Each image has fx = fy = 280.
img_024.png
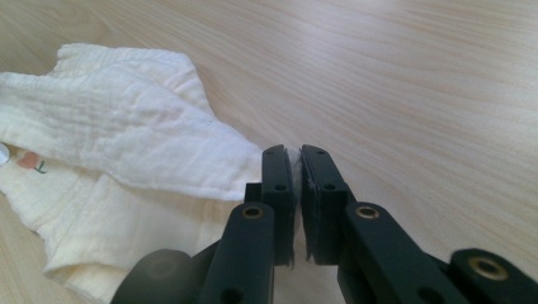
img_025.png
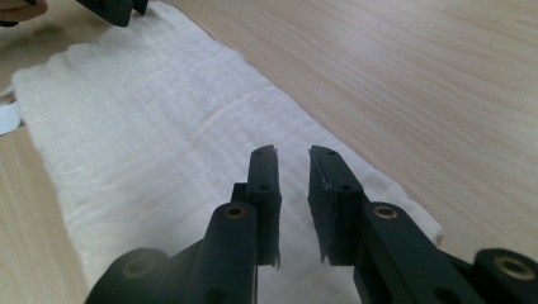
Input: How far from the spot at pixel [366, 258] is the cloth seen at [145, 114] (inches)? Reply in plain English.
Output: ~6.8 inches
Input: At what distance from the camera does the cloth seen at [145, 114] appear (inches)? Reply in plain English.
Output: Depth: 7.5 inches.
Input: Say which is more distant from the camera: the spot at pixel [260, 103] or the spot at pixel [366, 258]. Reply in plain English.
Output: The spot at pixel [260, 103], by depth.
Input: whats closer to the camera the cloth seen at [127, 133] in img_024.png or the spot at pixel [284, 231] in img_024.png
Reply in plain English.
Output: I'd say the spot at pixel [284, 231] in img_024.png.
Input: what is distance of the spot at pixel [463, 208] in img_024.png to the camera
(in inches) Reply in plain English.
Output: I'd say 5.2 inches.
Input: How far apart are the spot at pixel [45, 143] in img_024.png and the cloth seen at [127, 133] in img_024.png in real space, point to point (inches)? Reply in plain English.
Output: Just about 2.7 inches.
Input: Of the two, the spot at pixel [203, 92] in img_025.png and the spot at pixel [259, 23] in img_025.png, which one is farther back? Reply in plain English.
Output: I think the spot at pixel [259, 23] in img_025.png.
